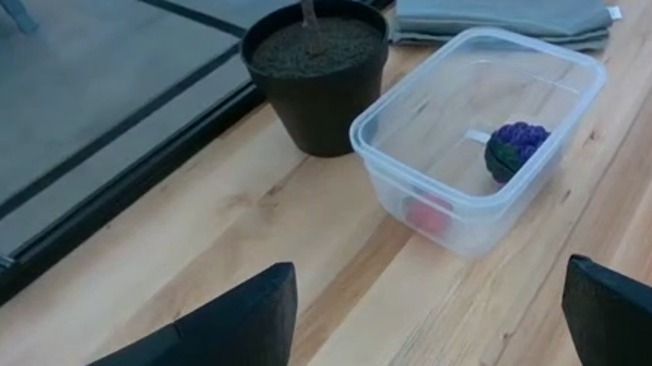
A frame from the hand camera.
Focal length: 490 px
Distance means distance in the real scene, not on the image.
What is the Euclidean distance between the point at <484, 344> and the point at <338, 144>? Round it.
8 in.
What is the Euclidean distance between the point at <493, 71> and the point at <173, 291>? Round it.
13 in.
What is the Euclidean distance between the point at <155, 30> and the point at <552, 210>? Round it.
100 in.
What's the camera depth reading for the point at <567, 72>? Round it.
14 in.
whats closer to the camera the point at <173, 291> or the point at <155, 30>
The point at <173, 291>.
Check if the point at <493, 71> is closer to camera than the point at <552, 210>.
No.
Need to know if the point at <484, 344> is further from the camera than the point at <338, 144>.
No.
